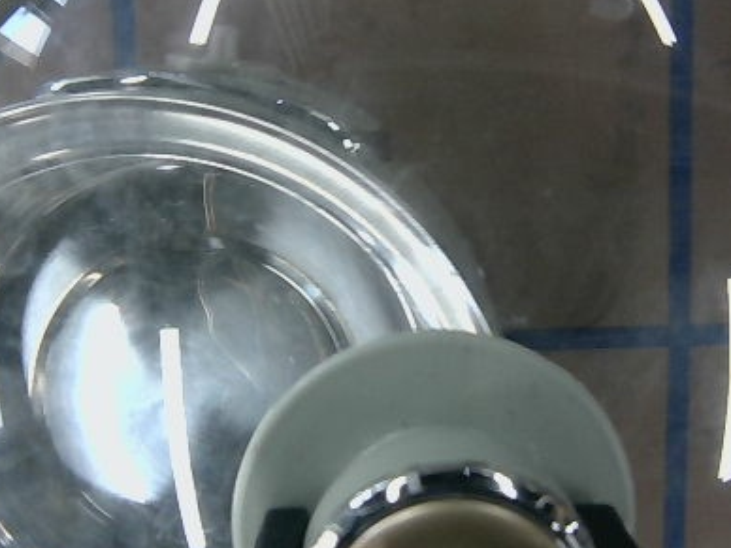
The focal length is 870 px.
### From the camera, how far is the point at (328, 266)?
about 26.2 cm

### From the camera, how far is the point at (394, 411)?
about 15.1 cm

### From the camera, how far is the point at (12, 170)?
about 20.3 cm

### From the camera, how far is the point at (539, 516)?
about 12.8 cm

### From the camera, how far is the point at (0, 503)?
about 22.2 cm

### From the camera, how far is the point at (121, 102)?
about 20.8 cm

